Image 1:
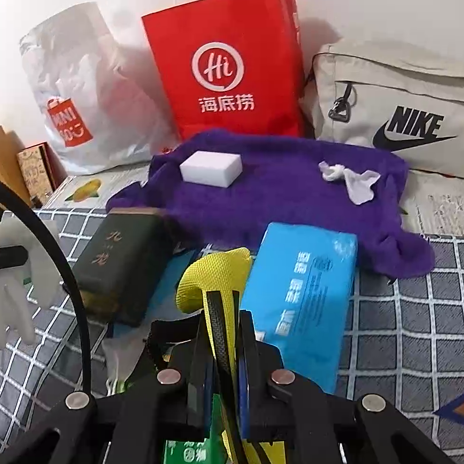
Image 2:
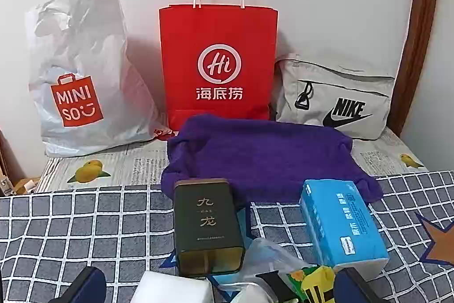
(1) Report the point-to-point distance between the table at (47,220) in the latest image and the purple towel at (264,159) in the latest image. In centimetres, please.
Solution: about 41.6 cm
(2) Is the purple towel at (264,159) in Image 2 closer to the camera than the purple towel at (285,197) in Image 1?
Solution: no
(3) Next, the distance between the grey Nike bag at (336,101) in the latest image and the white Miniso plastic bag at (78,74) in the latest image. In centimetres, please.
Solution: about 53.6 cm
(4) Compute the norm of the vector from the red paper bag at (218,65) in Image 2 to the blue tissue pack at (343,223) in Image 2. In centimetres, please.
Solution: about 37.7 cm
